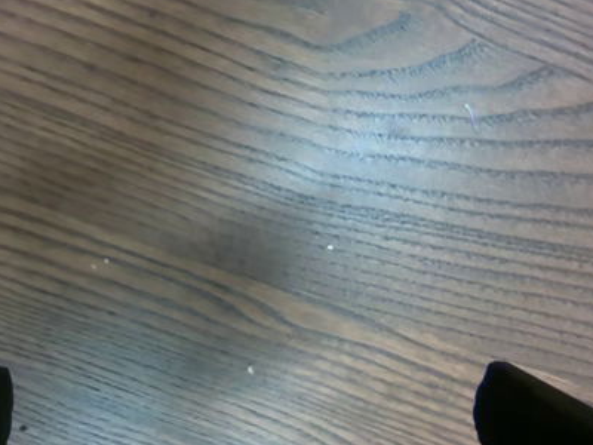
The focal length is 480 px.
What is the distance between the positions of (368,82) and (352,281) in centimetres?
8.1

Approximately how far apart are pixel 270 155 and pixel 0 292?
0.415 feet

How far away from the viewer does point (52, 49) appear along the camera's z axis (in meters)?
0.176

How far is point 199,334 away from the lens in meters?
0.202

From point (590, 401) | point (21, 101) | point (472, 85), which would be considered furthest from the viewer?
point (590, 401)

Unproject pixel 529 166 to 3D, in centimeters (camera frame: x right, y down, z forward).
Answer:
(9.5, -2.3, 21.0)

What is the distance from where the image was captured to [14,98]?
177 millimetres

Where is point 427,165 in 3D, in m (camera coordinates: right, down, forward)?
(0.053, -0.023, 0.204)

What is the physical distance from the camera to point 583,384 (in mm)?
230

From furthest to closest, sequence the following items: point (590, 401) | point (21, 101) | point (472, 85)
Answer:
point (590, 401) > point (472, 85) > point (21, 101)

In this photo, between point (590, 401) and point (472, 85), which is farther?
point (590, 401)

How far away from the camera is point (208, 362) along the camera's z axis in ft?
0.671

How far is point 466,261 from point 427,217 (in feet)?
0.085

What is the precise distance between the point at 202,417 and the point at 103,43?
0.531 ft

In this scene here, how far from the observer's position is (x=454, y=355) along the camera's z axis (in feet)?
0.719

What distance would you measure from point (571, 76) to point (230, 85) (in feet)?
0.450

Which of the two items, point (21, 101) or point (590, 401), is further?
point (590, 401)

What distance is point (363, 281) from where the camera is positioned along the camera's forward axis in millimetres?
208

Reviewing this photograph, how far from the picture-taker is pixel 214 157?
0.629ft

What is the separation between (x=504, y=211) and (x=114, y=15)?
0.579 ft

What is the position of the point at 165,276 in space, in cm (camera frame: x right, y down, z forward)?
(-5.5, 2.3, 19.6)

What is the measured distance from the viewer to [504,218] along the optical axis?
21.2cm
